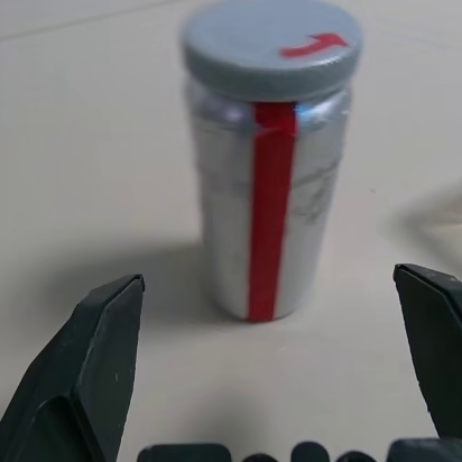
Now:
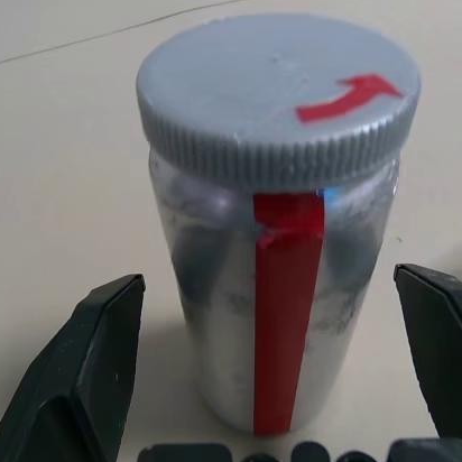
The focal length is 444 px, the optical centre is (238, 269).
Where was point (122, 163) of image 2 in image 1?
[142, 119]
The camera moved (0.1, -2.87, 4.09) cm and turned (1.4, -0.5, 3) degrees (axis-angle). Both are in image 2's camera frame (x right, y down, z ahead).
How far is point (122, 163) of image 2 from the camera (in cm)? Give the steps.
In image 1: (142, 119)
Lens distortion: small
Without the rotation = (142, 119) rotated by (-1.4, 0.5, -3) degrees = (139, 136)
Parallax in y = 136 - 163 = -27 px
Pixels from centre = 136 - 269 = -133 px
Depth = (focal length × move down - pixels from centre × move ahead) / parallax = (444 × (-2.87) - (-133) × 4.09) / (-27) = (-1274.28 - (-543.97)) / (-27) = -730.31 / (-27) = 27.0 cm
